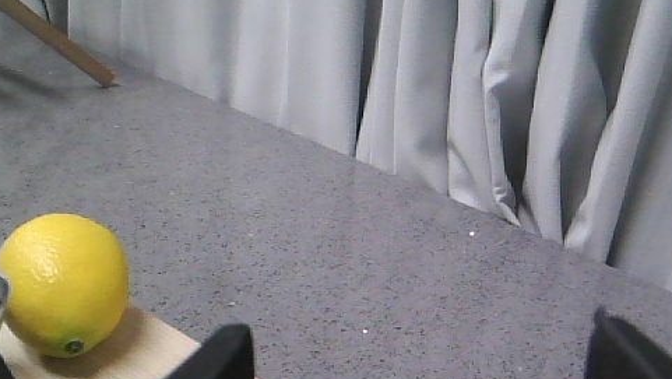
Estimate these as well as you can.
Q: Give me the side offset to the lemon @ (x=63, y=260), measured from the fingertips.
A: 0.185 m to the left
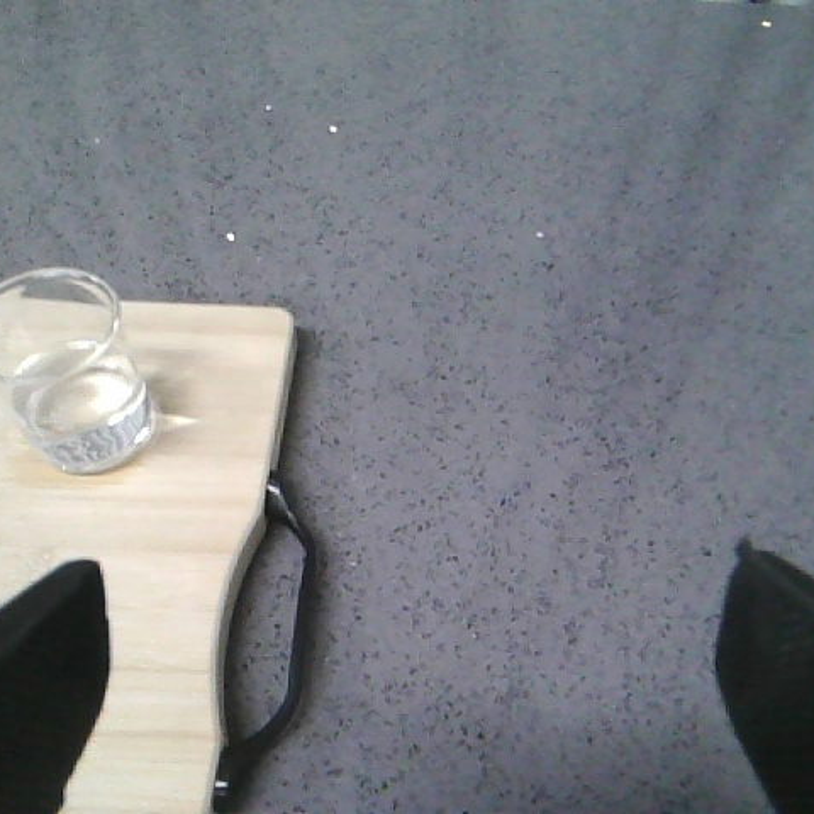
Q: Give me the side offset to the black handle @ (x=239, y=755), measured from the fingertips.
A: 0.055 m to the left
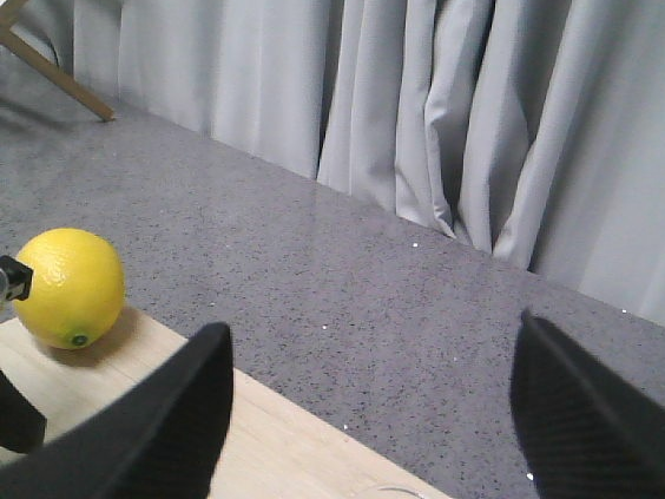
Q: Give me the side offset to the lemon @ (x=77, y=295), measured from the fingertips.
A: 0.179 m to the left
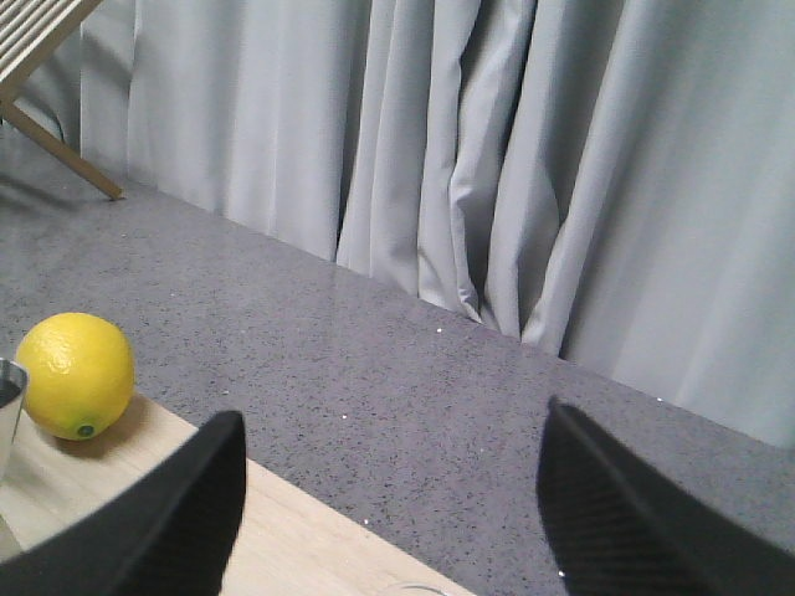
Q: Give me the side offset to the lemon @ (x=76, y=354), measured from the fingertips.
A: 0.185 m to the left
